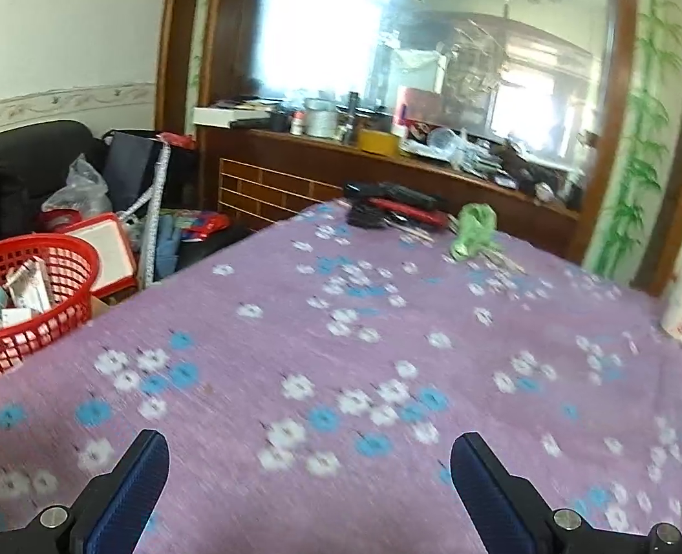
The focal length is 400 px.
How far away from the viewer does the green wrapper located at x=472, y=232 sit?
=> Approx. 66.1cm
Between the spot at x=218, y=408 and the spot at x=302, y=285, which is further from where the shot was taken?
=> The spot at x=302, y=285
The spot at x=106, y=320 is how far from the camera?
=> Approx. 31.9cm
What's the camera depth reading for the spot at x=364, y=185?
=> Approx. 75.7cm
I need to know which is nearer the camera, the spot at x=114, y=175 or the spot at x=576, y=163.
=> The spot at x=576, y=163
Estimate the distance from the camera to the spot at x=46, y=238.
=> Approx. 38.0cm
